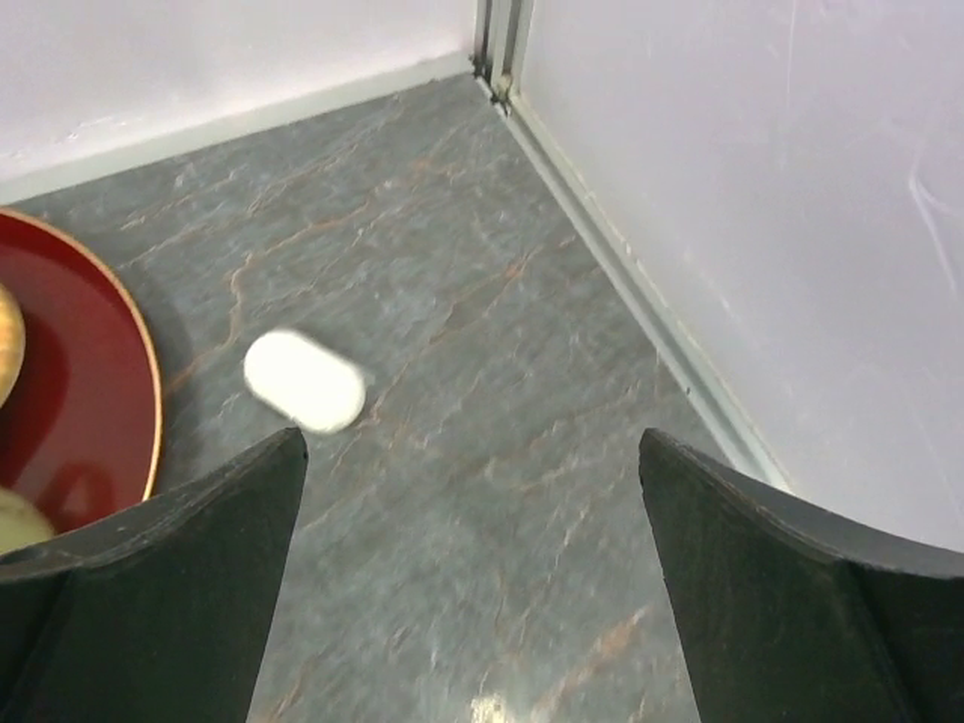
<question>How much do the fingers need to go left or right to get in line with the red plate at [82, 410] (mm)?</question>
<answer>202 mm left.</answer>
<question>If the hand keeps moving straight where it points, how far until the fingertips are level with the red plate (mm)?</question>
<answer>96 mm.</answer>
